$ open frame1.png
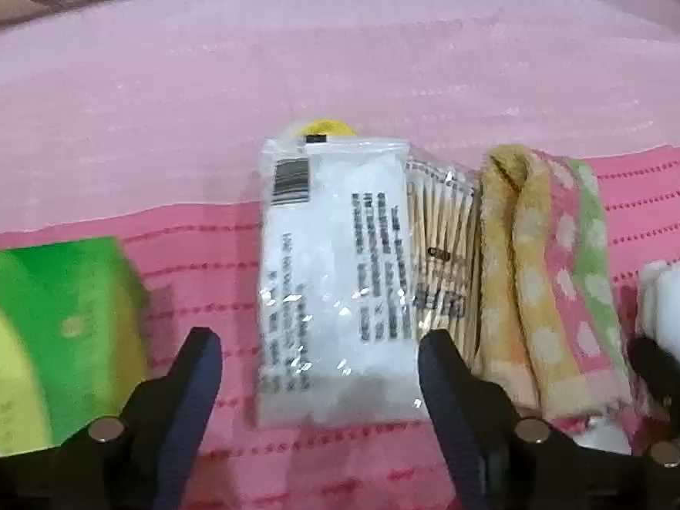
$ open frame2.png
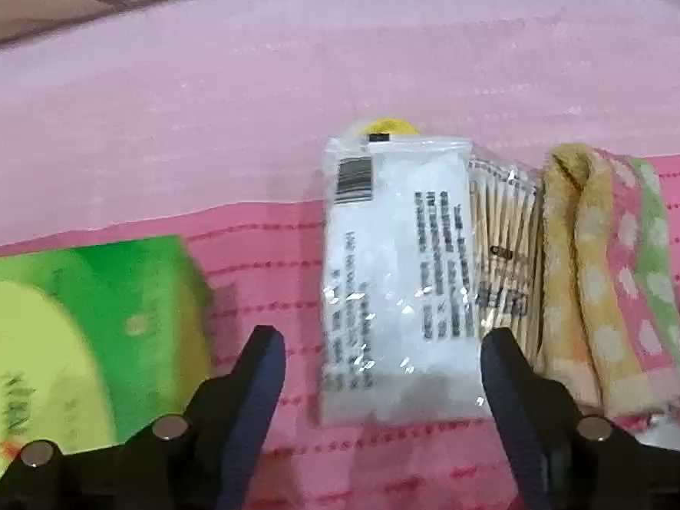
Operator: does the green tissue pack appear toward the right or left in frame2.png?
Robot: Left.
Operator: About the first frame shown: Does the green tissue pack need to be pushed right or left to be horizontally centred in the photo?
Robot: Right.
